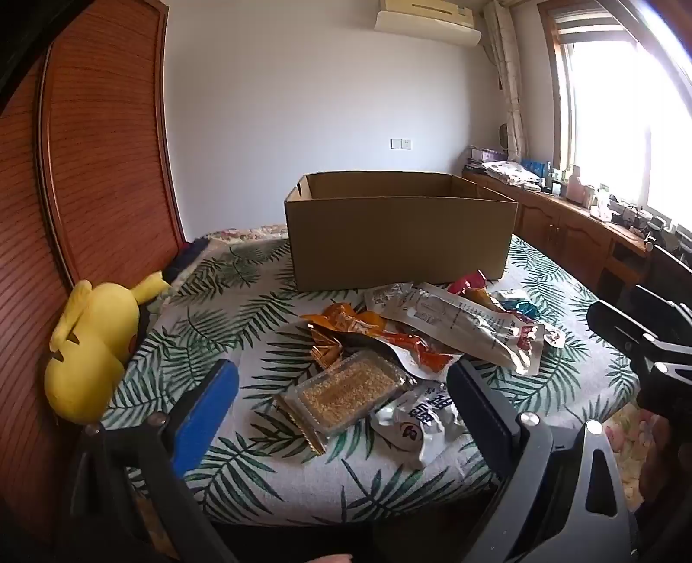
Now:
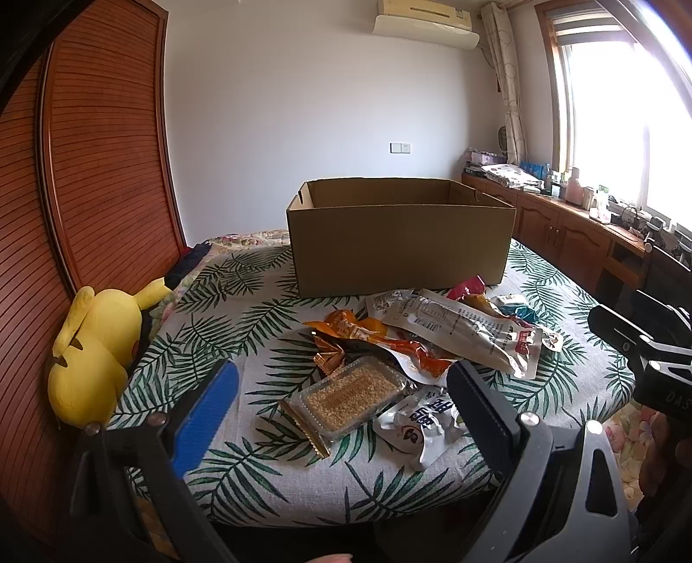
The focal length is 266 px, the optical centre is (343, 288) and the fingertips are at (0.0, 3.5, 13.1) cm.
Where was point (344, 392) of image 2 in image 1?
[341, 387]
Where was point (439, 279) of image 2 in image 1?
[439, 273]
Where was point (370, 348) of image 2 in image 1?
[368, 342]
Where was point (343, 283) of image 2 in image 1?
[342, 275]
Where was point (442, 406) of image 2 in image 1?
[442, 402]
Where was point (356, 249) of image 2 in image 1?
[354, 241]
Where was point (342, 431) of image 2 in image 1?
[338, 428]
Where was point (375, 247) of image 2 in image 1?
[374, 239]
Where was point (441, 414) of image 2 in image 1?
[441, 411]
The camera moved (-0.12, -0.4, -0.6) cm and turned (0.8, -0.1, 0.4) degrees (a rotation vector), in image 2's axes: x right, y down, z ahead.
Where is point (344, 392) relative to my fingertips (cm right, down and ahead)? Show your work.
Match in image 1: (341, 387)
Lens distortion: small
With the camera's turn undone = (341, 387) rotated by (-0.8, 0.1, -0.4) degrees = (342, 391)
Parallax in x = 342 - 344 = -2 px, too small to triangulate
Estimated depth ~ 19.8 cm
Right of the camera ~ 0.0 cm
Down from the camera ~ 8.2 cm
Offset = (right, down, depth) - fingertips = (0.0, 8.2, 19.8) - (0.0, 3.5, 13.1) = (0.0, 4.7, 6.7) cm
Is that point where the fingertips would close? no
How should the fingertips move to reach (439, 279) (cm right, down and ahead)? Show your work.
Match in image 1: (439, 273)
Lens distortion: small
With the camera's turn undone = (439, 273) rotated by (-0.8, 0.1, -0.4) degrees = (439, 276)
Parallax in y = 276 - 279 = -3 px, too small to triangulate
Estimated depth ~ 34.6 cm
Right of the camera ~ 13.0 cm
Down from the camera ~ -1.2 cm
Offset = (right, down, depth) - fingertips = (13.0, -1.2, 34.6) - (0.0, 3.5, 13.1) = (13.0, -4.7, 21.5) cm
Is that point where the fingertips would close? no
